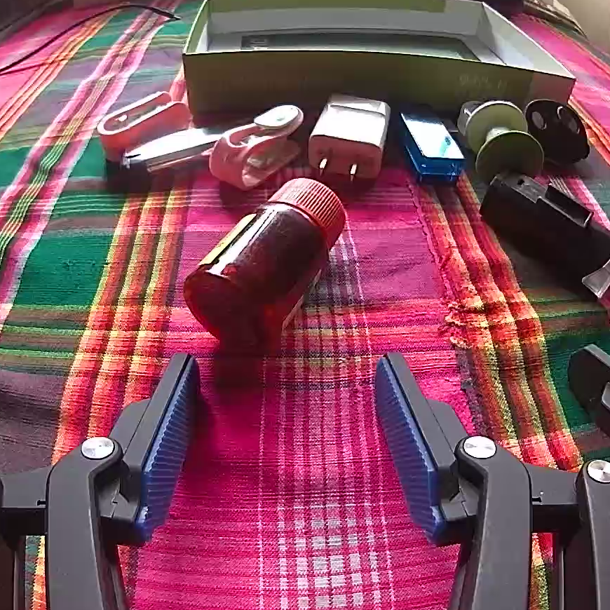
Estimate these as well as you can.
(1) If objects are stored in an array ordered by image column, with index 0 at the left, which gets index 0: the white charger or the red-capped jar?
Solution: The red-capped jar.
(2) Imagine walking toward the camera from a point far beyond both objects along its line of sight. Which would you reach first, the white charger or the red-capped jar?
Solution: The white charger.
(3) If the red-capped jar is going to bump into the white charger by moving sideways, it has to move which way in the picture, left or right?
Solution: Right.
(4) If the white charger and the red-capped jar were towed in a line straight toward the camera, would the red-capped jar be in front?
Solution: Yes.
